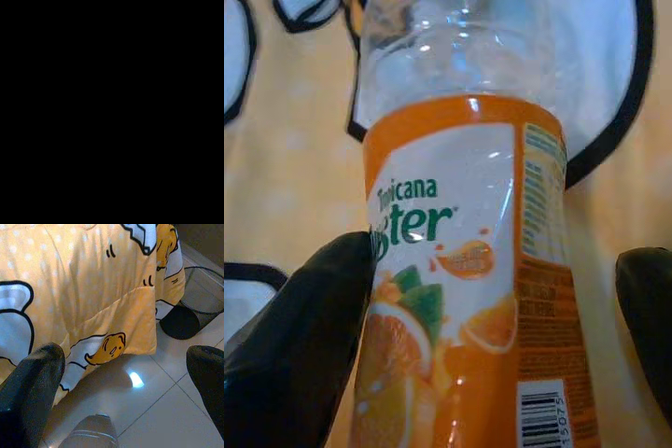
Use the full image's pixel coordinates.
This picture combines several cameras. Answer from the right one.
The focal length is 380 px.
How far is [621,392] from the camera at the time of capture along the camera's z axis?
9.0cm

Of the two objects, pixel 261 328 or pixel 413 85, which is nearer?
pixel 261 328

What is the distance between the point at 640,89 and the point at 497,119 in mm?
54

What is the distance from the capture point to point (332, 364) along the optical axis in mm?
75

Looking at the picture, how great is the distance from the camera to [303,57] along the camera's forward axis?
0.172 meters

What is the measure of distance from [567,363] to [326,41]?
16.6 centimetres

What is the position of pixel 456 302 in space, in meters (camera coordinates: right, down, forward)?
(0.002, 0.015, 0.073)

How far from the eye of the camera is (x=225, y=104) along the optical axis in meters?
0.171

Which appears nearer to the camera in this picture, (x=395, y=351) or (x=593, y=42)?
(x=395, y=351)

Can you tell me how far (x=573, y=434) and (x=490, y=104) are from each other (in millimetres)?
70

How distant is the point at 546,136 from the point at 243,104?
0.461 feet

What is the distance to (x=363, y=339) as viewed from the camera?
0.084 metres

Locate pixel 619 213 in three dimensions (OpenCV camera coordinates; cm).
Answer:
(4.8, -0.3, 10.5)

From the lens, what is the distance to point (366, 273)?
89 millimetres

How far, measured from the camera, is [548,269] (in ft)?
0.257

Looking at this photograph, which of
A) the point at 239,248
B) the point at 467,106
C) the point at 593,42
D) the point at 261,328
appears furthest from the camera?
the point at 239,248

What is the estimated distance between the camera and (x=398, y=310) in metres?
0.077
